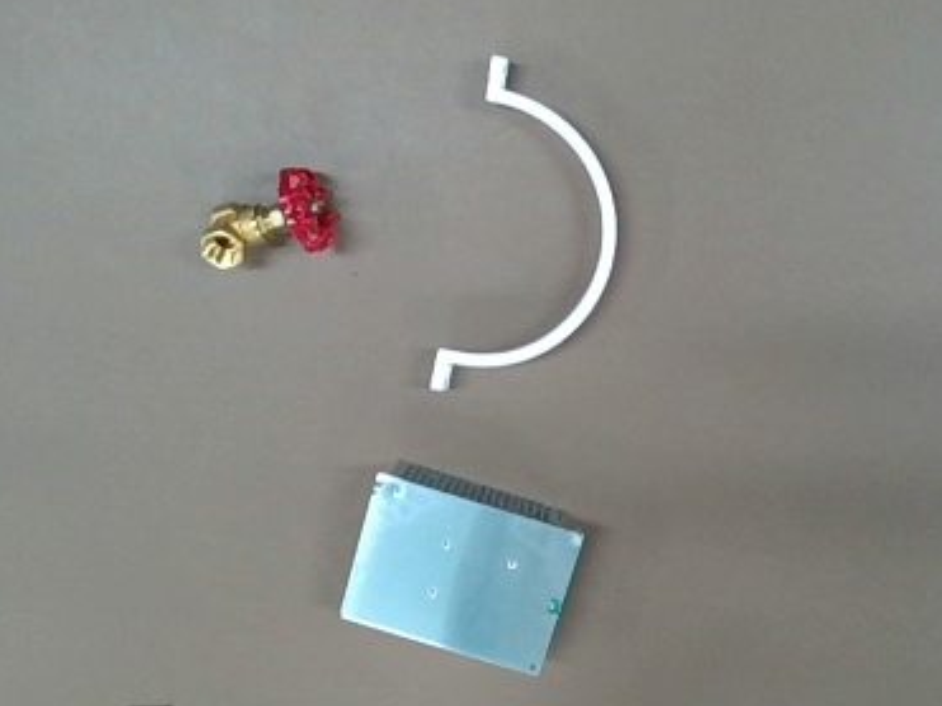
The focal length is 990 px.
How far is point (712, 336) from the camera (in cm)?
60.4
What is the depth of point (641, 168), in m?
0.59
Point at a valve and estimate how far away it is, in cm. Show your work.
Pixel: (303, 212)
Edges: (209, 228), (331, 204)
Span in pixels = √((331 − 209)² + (228 − 204)²) = 124 px
Physical span ≈ 7.4 cm
Depth = focal length × physical span ÷ span in pixels = 990 × 7.4 ÷ 124 = 59.1 cm
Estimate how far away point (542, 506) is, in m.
0.63
